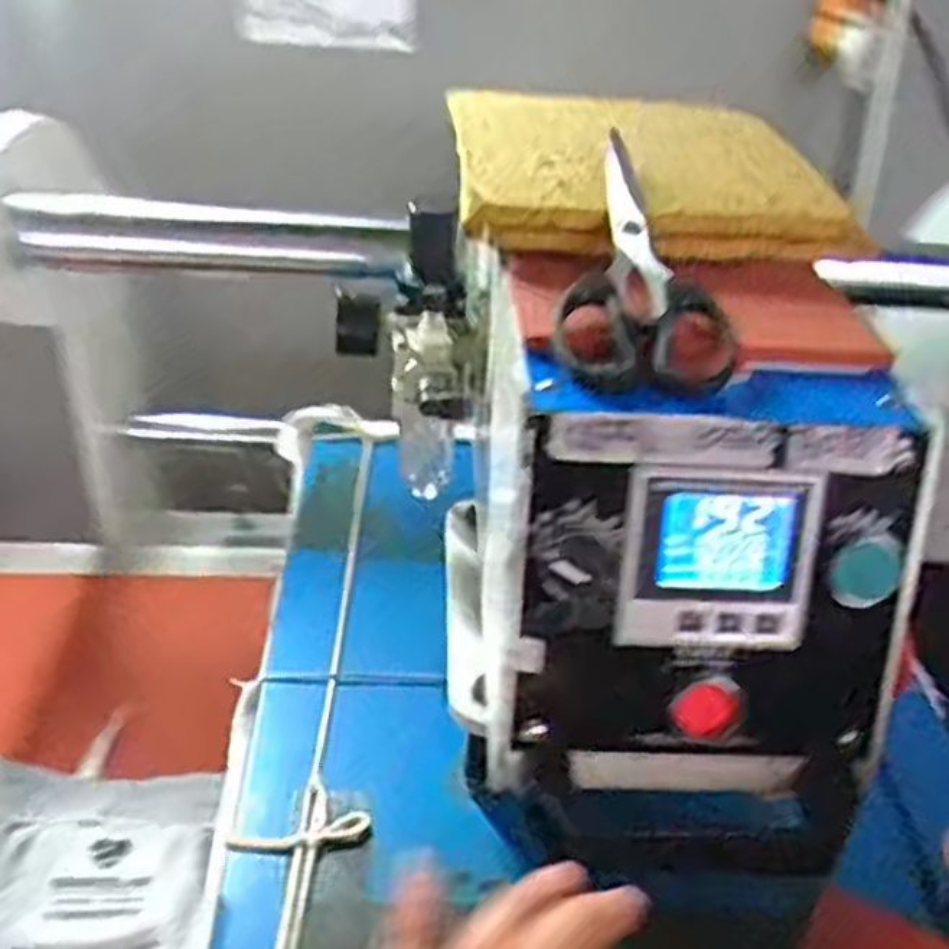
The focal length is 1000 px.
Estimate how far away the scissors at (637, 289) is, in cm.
43.3
